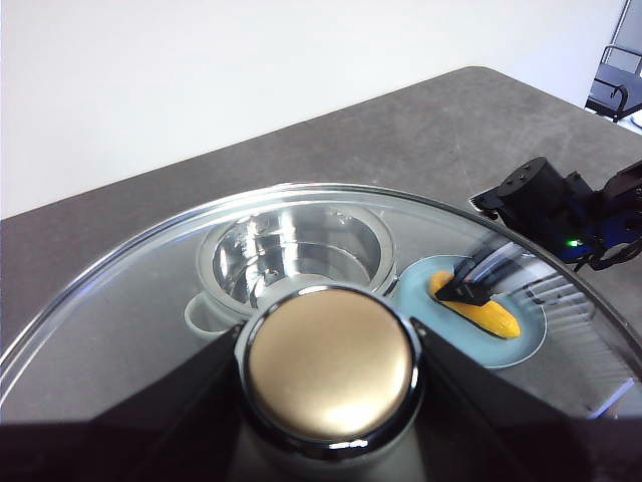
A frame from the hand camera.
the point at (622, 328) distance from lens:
165 mm.
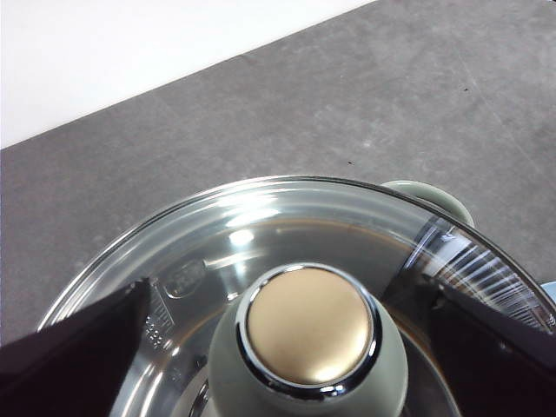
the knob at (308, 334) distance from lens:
124 mm.
